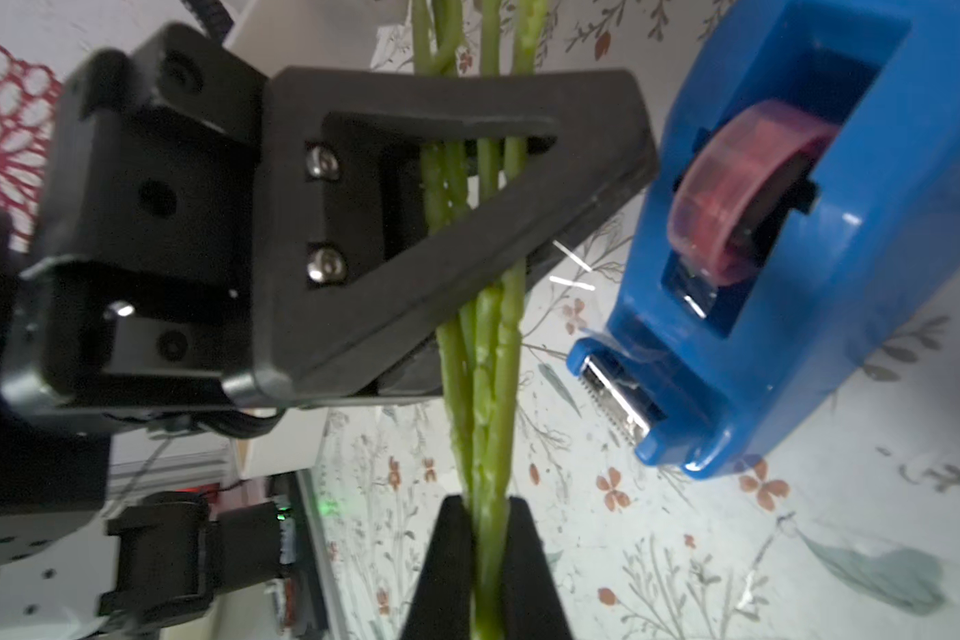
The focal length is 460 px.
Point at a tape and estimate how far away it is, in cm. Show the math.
Location: (887, 302)
Opposite edges: (688, 74), (918, 307)
Span in pixels = sqrt((918 - 688)^2 + (307 - 74)^2) = 327 px
Actual span: about 7.2 cm
Depth = focal length * actual span / span in pixels = 460 * 7.2 / 327 = 10.1 cm
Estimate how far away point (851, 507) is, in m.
0.117
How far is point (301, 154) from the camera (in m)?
0.093
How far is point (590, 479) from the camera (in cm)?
18.1
